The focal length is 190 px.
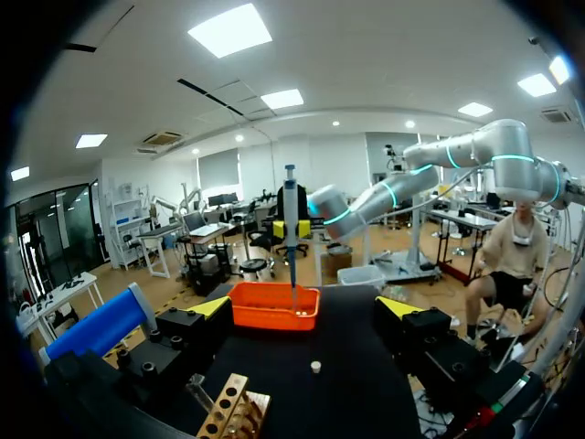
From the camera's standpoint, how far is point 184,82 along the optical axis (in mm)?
1471

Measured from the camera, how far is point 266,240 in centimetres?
230.0

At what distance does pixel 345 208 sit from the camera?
22.80 inches

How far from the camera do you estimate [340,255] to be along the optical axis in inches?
90.59

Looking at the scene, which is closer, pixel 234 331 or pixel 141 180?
pixel 234 331

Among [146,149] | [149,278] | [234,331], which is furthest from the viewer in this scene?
[146,149]

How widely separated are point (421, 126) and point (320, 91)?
299.4 centimetres

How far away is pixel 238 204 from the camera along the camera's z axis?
17.687 feet

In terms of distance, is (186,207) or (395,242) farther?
(395,242)

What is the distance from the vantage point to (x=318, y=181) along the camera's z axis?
508.3 cm

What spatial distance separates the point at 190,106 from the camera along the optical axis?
214.8cm

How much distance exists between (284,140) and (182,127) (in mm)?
2769

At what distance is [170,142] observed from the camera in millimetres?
3290

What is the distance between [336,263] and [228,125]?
3.474 meters

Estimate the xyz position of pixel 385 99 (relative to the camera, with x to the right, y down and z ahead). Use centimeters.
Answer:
(145.2, -226.0, 260.6)

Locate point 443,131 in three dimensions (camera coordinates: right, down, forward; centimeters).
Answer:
(379.5, -261.1, 367.3)

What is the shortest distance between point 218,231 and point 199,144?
10.570 feet

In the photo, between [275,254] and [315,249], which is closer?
[315,249]

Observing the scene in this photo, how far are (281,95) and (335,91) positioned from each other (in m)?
0.847

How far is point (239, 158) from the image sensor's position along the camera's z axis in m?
5.312

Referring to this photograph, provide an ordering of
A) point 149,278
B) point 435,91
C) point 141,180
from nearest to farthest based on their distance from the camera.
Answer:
point 435,91 → point 149,278 → point 141,180

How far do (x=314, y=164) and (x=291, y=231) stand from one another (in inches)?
195.84

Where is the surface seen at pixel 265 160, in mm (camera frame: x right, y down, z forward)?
(-1039, -1944, 5236)
